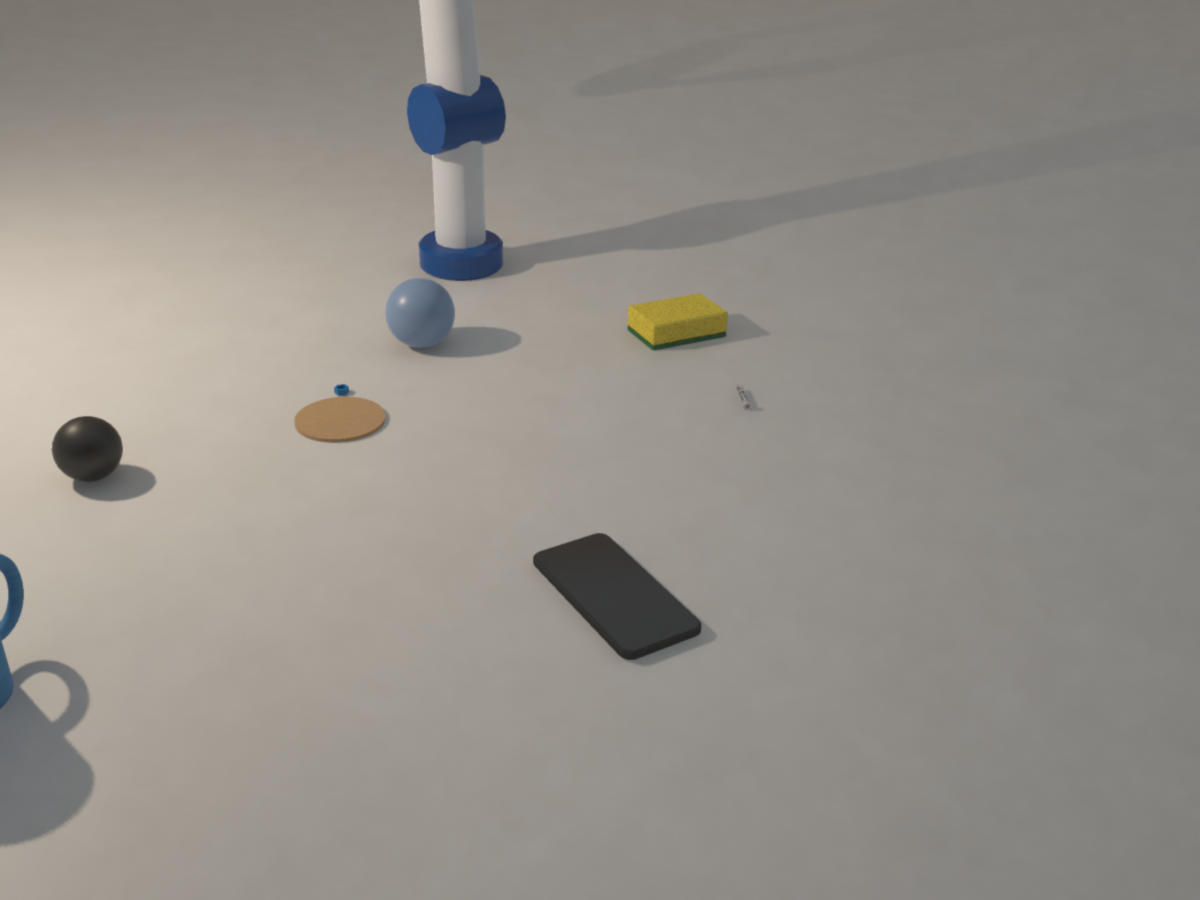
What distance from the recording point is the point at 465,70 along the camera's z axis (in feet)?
4.467

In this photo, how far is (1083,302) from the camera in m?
1.450

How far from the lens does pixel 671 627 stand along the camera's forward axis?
34.22 inches

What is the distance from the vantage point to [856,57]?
2.661m

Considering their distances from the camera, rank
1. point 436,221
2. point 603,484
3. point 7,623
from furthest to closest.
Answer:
point 436,221 → point 603,484 → point 7,623

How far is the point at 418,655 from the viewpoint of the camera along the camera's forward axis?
84.8 centimetres

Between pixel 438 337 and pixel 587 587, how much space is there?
1.483 ft

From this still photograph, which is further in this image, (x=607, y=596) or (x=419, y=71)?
(x=419, y=71)

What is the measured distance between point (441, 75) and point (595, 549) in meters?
0.673

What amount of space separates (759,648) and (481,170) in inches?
30.90

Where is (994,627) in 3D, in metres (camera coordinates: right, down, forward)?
(0.295, 0.133, 0.892)

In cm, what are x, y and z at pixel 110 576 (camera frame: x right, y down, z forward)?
(-37.7, 9.7, 92.0)

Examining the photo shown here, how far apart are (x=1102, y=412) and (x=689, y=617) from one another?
56.6 cm

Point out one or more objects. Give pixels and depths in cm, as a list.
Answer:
- sponge (677, 321): 129.6 cm

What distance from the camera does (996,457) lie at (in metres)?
1.115

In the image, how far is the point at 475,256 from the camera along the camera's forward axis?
1.446 metres

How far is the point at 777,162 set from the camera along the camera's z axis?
1934 millimetres

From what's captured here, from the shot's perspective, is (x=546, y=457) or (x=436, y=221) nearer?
(x=546, y=457)
